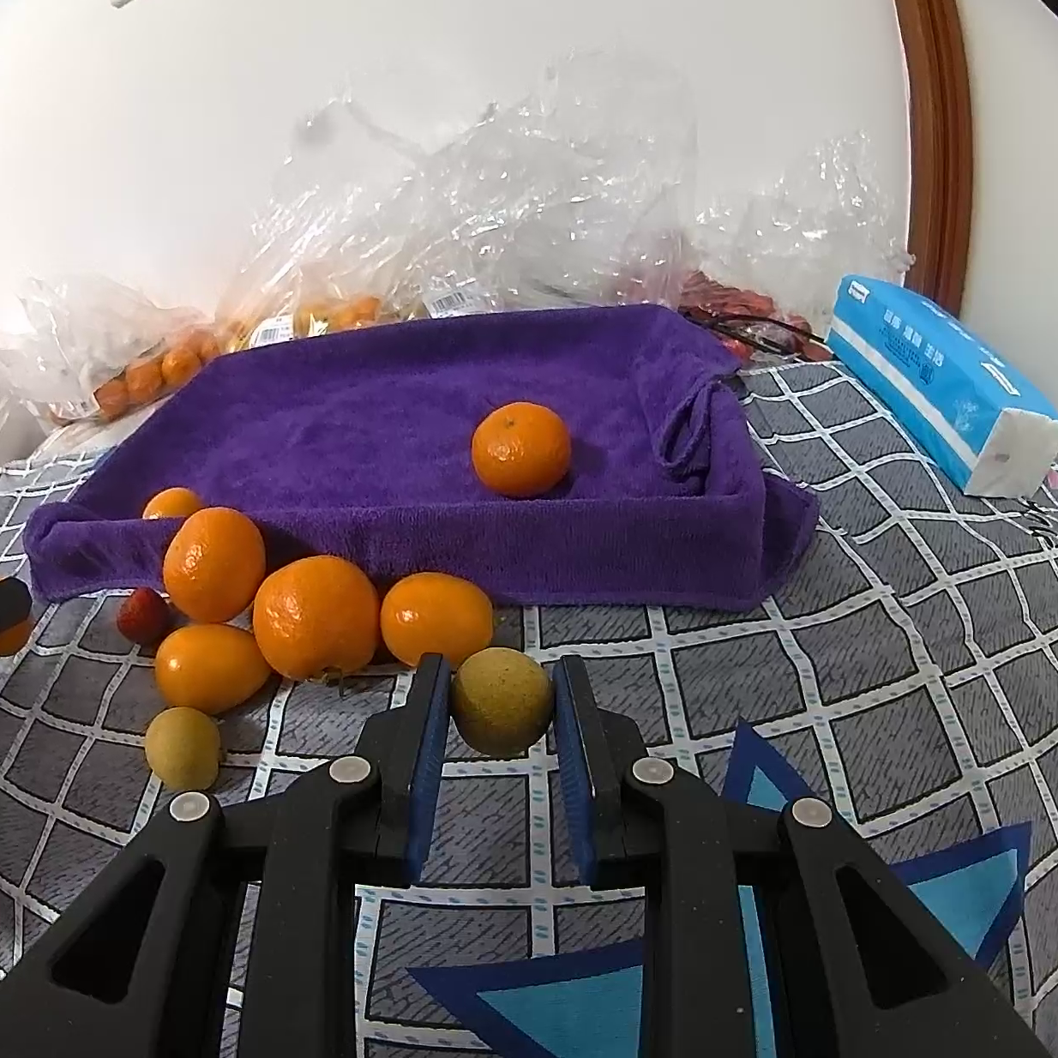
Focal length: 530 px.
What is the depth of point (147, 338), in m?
0.372
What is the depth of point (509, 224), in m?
0.315
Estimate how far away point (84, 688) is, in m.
0.165
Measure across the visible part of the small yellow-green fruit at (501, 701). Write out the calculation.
Physical size: about 2.5 cm
Opposite edges: (501, 647), (501, 759)
Size in the image = 759 - 647 = 112 px
